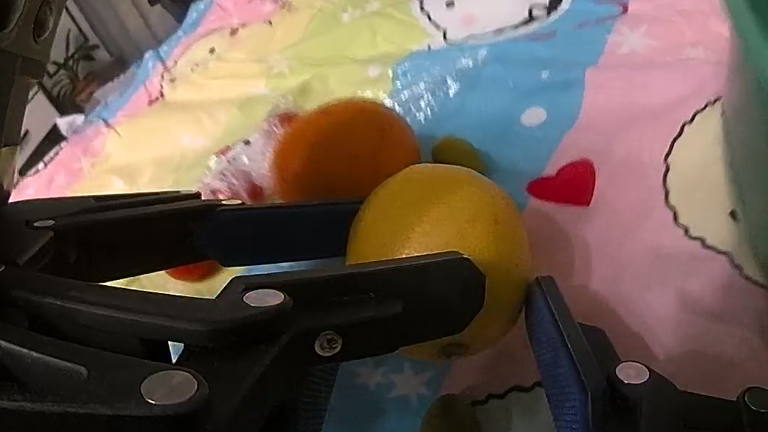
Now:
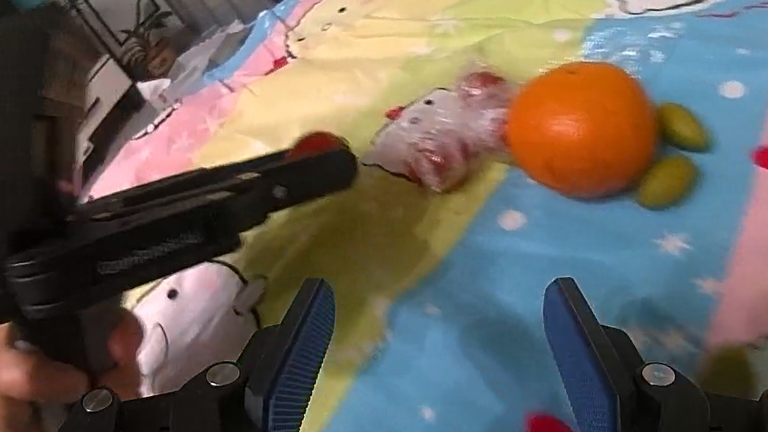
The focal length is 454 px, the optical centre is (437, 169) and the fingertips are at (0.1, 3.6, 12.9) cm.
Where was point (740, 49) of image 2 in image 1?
[544, 72]
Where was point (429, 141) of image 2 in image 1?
[220, 182]
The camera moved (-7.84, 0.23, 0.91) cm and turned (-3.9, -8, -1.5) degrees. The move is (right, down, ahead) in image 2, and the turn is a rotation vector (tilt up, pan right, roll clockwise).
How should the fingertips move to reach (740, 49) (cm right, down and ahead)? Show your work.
Match in image 1: (544, 72)
Lens distortion: too large to triangulate
Estimated depth ≈ 20.2 cm
Right of the camera ≈ 16.6 cm
Down from the camera ≈ -6.6 cm
Offset = (right, down, depth) − fingertips = (16.6, -6.6, 20.2) − (0.1, 3.6, 12.9) = (16.5, -10.2, 7.3) cm
Between the fingers? no
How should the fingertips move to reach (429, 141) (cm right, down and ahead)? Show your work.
Match in image 1: (220, 182)
Lens distortion: too large to triangulate
Estimated depth ≈ 22.2 cm
Right of the camera = (x − centre x) × depth / focal length = (429 − 437) × 22.2 / 454 = -0.4 cm
Down from the camera = (y − centre y) × depth / focal length = (141 − 169) × 22.2 / 454 = -1.4 cm
Offset = (right, down, depth) − fingertips = (-0.4, -1.4, 22.2) − (0.1, 3.6, 12.9) = (-0.5, -5.0, 9.3) cm
Between the fingers? no
